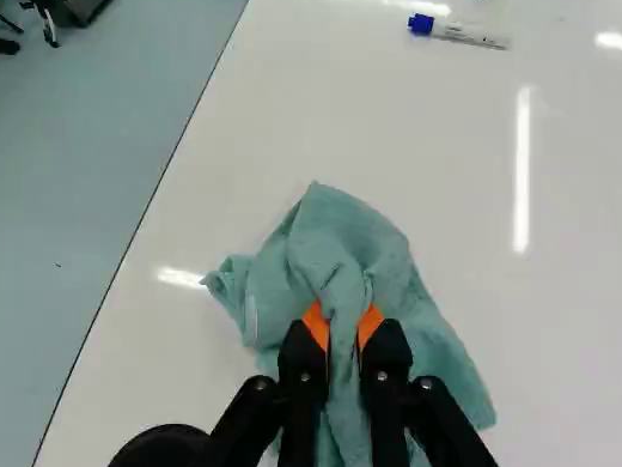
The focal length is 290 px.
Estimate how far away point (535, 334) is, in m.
0.221
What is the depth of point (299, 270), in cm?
15.0
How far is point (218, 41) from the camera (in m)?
1.427
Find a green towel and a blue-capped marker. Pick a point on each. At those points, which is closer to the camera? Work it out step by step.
Green towel: at (336, 254), depth: about 15.1 cm
Blue-capped marker: at (421, 24), depth: about 33.3 cm
Comparison: 15.1 < 33.3
Answer: green towel
